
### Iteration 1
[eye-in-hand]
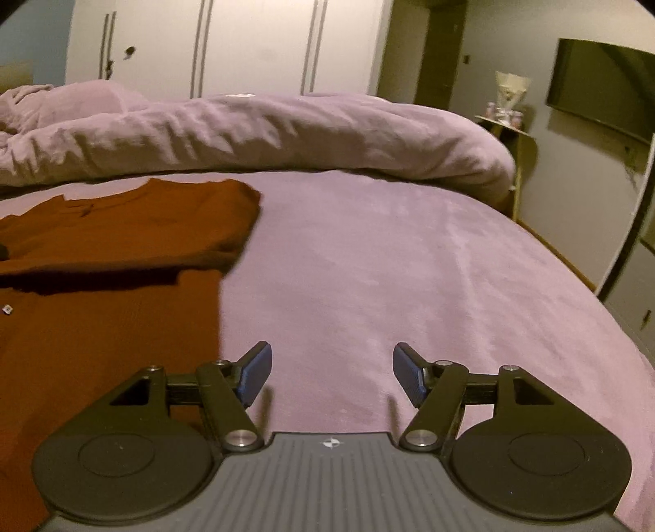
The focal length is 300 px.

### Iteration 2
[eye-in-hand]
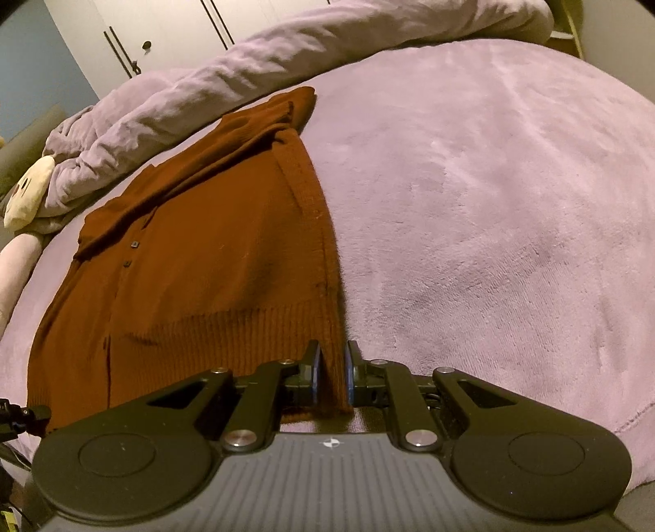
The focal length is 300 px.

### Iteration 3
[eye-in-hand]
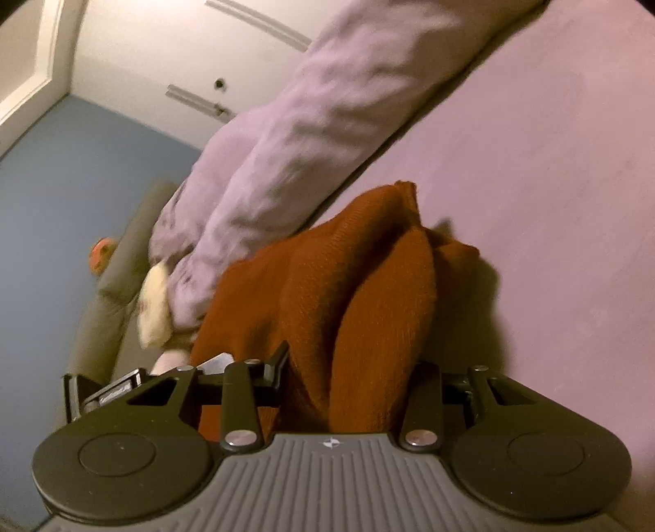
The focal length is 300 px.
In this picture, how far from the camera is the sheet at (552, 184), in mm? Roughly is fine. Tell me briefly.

Approximately 134mm.

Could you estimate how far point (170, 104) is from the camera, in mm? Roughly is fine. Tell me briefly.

Maybe 1868mm.

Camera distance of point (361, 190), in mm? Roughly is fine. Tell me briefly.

It's roughly 344mm from the lens.

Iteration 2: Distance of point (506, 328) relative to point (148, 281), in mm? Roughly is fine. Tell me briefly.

roughly 262mm

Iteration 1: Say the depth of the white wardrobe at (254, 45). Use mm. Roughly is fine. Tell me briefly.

Close to 1625mm.

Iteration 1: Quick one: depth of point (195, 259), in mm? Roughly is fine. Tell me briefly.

235mm or so.

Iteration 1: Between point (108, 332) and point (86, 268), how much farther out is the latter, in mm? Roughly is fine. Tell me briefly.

41mm behind.

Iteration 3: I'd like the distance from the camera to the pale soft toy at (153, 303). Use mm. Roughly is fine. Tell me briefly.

About 770mm.

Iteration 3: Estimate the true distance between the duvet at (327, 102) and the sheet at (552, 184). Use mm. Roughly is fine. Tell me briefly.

It comes to 260mm.

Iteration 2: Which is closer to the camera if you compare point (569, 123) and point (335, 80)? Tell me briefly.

Point (569, 123) sits closer.

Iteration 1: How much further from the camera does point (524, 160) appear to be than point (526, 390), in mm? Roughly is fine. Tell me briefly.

Roughly 1724mm farther from the camera.

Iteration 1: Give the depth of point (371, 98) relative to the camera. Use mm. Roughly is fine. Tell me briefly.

About 806mm from the camera.

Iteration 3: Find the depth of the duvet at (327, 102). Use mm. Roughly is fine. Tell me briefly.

Looks like 306mm.

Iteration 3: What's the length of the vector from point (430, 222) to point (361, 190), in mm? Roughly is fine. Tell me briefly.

It's about 141mm.

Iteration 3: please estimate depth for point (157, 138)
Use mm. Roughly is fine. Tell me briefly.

I'd say 2011mm.

